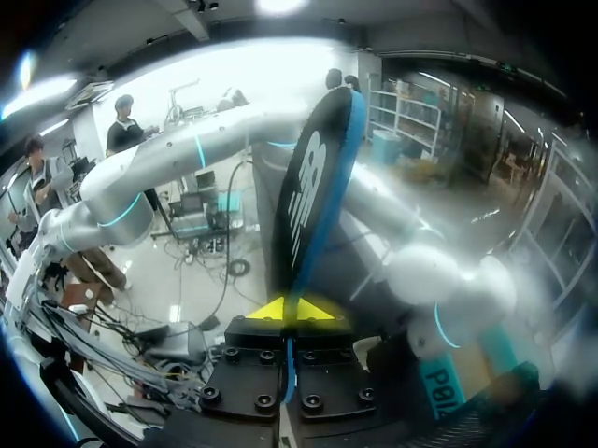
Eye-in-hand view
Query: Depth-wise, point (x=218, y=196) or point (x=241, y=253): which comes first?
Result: point (x=241, y=253)
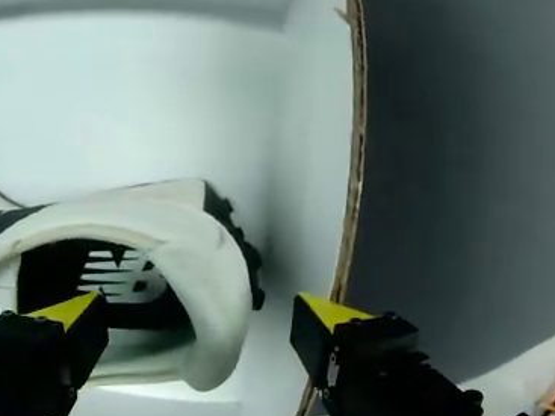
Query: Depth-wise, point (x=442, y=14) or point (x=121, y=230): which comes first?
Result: point (x=121, y=230)
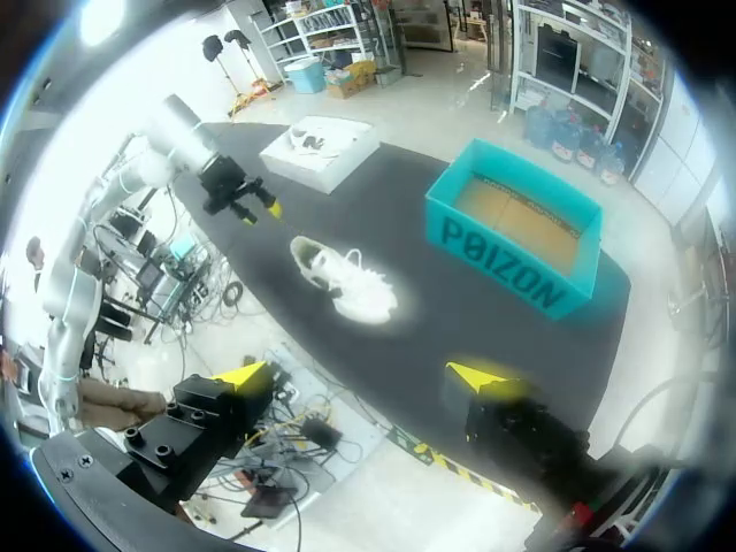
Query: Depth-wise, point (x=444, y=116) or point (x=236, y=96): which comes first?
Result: point (x=444, y=116)
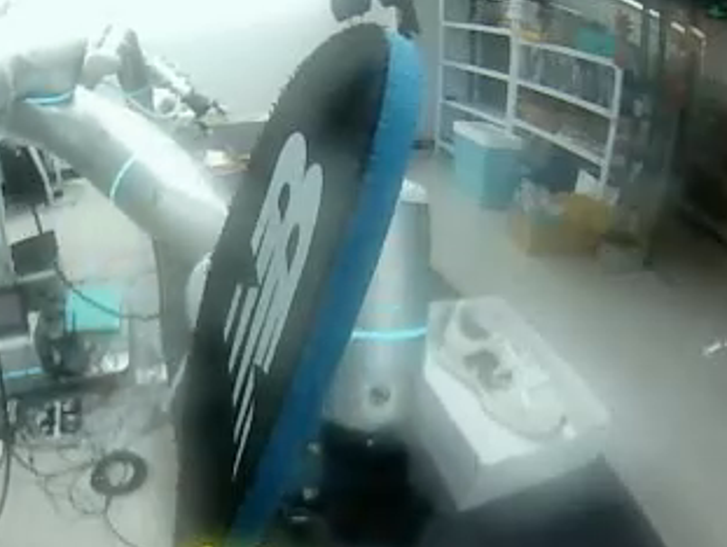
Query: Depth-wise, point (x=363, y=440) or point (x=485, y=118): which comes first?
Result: point (x=363, y=440)
